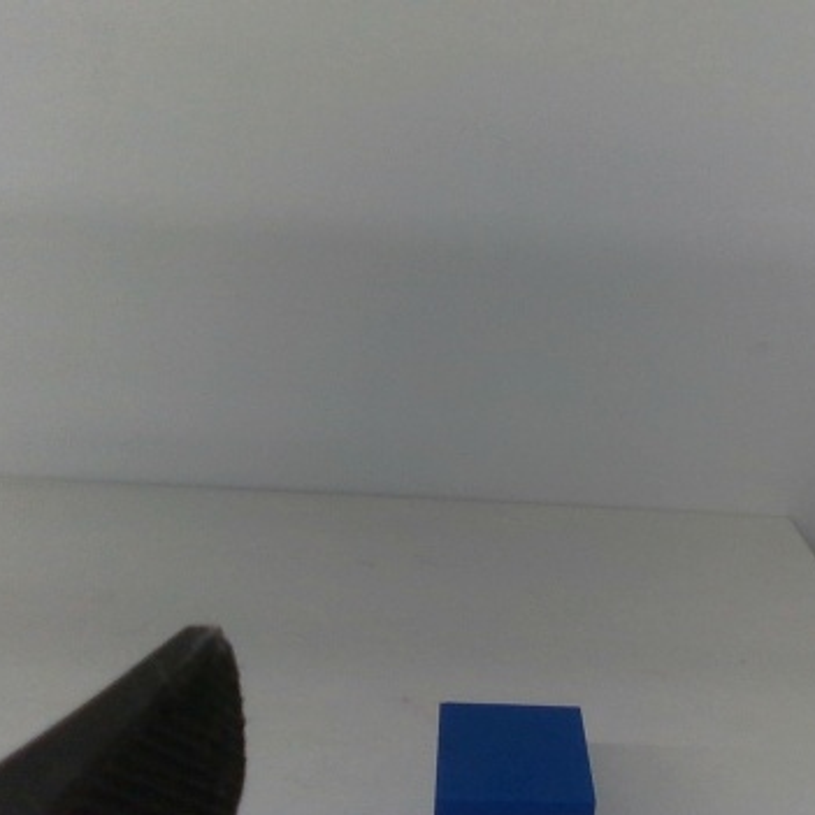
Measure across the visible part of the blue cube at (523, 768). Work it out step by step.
True span ≈ 5.0 cm
Opposite edges: (437, 768), (590, 768)
Span in pixels = 590 - 437 = 153 px
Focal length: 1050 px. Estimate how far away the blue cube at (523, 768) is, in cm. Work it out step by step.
Distance from the camera = focal length × true span / span in pixels = 1050 × 5.0 / 153 = 34.3 cm
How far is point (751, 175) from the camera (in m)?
0.617
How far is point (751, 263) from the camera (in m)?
0.634
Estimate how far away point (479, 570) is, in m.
0.581
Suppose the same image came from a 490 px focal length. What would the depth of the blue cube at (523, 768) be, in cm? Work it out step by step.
Distance from the camera = focal length × true span / span in pixels = 490 × 5.0 / 153 = 16.0 cm
